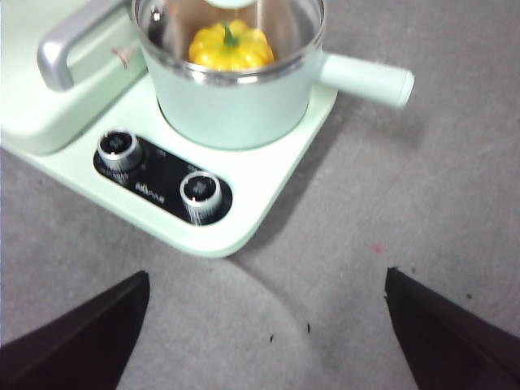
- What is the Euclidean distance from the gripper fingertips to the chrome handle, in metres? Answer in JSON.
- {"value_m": 0.292}
